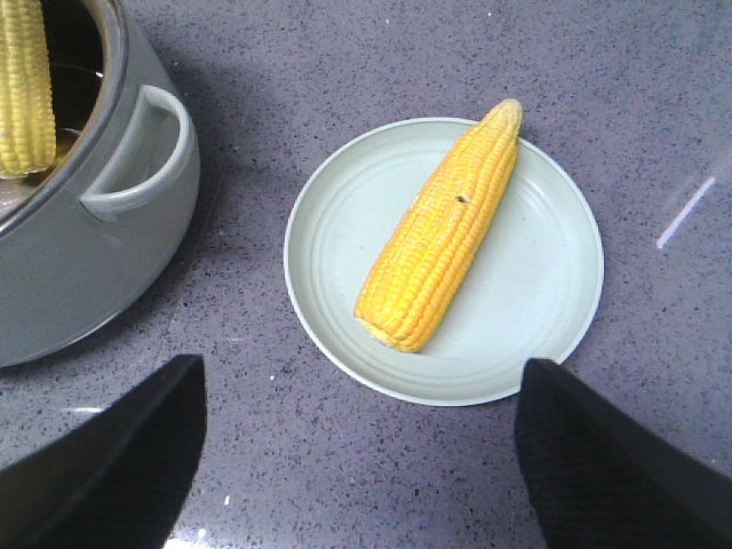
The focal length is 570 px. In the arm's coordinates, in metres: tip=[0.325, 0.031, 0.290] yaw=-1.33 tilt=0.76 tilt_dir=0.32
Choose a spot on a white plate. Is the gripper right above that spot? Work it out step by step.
White plate: at (524, 303)
Going straight down, the gripper lands at: (389, 456)
Gap right in the picture ~ 0.085 m
Gap up in the picture ~ 0.090 m
Picture right, in the arm's axes = (cos(yaw), sin(yaw)) = (cos(-1.33), sin(-1.33)) = (0.238, -0.971)
Picture up, in the arm's axes = (-sin(yaw), cos(yaw)) = (0.971, 0.238)
Move = gap right * picture right + gap up * picture up = 0.085 * (0.238, -0.971) + 0.090 * (0.971, 0.238) = (0.108, -0.061) m
Target = tip + move = (0.325, 0.031) + (0.108, -0.061) = (0.433, -0.030) m
Distance to move = sqrt(0.108**2 + (-0.061)**2) = 0.124 m
Lined up (within 0.02 m)? 0.124 >= 0.02, so no
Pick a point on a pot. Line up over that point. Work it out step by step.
Pot: at (87, 243)
Going straight down, the gripper lands at: (389, 456)
Gap right in the picture ~ -0.148 m
Gap up in the picture ~ 0.096 m
Picture right, in the arm's axes = (cos(yaw), sin(yaw)) = (cos(-1.33), sin(-1.33)) = (0.238, -0.971)
Picture up, in the arm's axes = (-sin(yaw), cos(yaw)) = (0.971, 0.238)
Move = gap right * picture right + gap up * picture up = -0.148 * (0.238, -0.971) + 0.096 * (0.971, 0.238) = (0.058, 0.167) m
Target = tip + move = (0.325, 0.031) + (0.058, 0.167) = (0.383, 0.198) m
Distance to move = sqrt(0.058**2 + 0.167**2) = 0.177 m
Lined up to begin with (within 0.02 m)? 0.177 >= 0.02, so no
